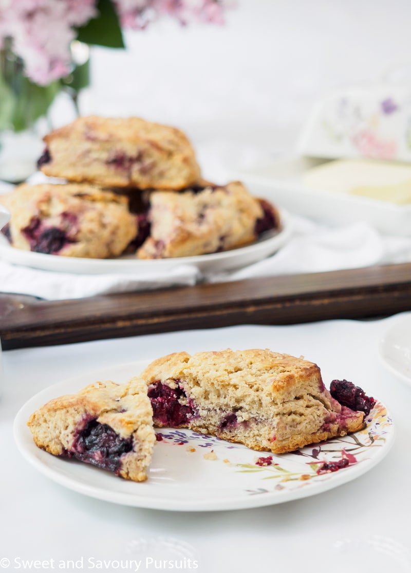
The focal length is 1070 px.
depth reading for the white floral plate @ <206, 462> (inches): 19
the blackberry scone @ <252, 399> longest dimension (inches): 4
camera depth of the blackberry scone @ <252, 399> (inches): 20
